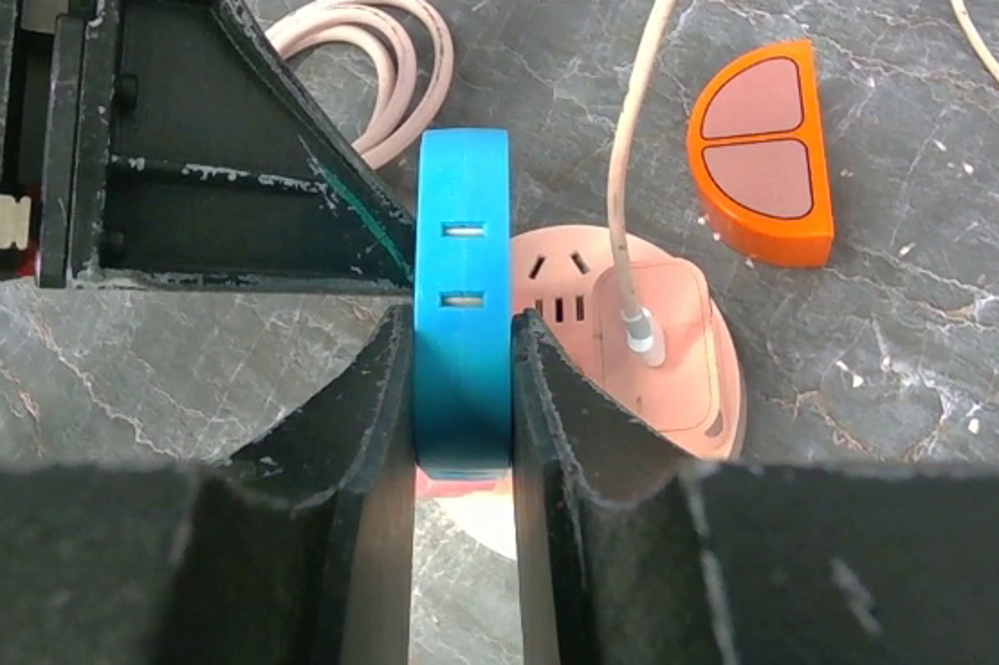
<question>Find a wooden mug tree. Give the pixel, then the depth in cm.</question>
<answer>I can't answer that: there isn't a wooden mug tree in the photo.</answer>
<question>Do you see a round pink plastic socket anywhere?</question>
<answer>Yes.</answer>
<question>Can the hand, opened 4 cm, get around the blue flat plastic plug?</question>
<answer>Yes.</answer>
